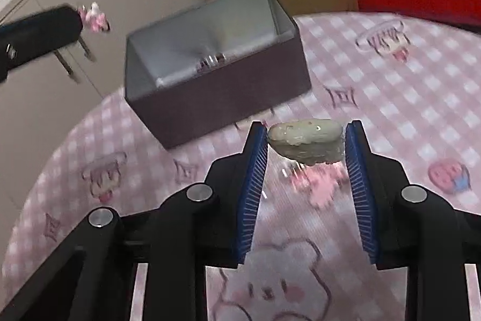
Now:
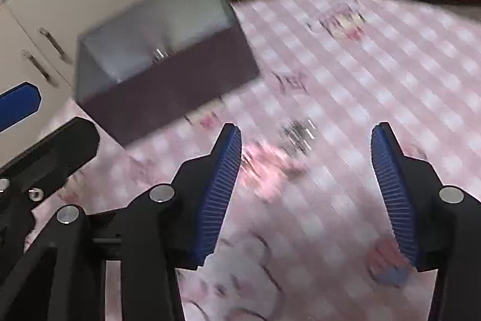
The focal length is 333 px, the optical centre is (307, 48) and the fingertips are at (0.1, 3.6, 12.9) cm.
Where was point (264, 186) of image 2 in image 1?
[316, 193]
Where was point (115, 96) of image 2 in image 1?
[162, 99]
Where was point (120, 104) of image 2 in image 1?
[166, 107]
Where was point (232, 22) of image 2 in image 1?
[288, 35]
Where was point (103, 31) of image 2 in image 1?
[151, 32]
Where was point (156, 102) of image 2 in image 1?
[205, 108]
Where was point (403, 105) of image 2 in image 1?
[447, 123]
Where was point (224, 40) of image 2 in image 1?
[280, 51]
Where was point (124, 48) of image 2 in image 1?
[172, 52]
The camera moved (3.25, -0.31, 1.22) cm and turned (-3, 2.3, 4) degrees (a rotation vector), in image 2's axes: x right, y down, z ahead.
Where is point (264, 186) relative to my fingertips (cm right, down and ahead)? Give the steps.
Same point in image 1: (316, 193)
Lens distortion: too large to triangulate
Estimated depth ~ 20.6 cm
Right of the camera ~ -2.8 cm
Down from the camera ~ 9.1 cm
From the fingertips = (right, down, depth) - fingertips = (-2.8, 9.1, 20.6) - (0.1, 3.6, 12.9) = (-2.9, 5.5, 7.7) cm
Would closing now pinch that exact spot? no
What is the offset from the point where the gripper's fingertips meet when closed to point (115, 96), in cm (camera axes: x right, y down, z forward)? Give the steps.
Same point in image 1: (162, 99)
Lens distortion: too large to triangulate
Estimated depth ~ 21.4 cm
Right of the camera ~ -14.1 cm
Down from the camera ~ 3.6 cm
From the fingertips = (right, down, depth) - fingertips = (-14.1, 3.6, 21.4) - (0.1, 3.6, 12.9) = (-14.2, 0.0, 8.5) cm
Would closing now pinch that exact spot? no
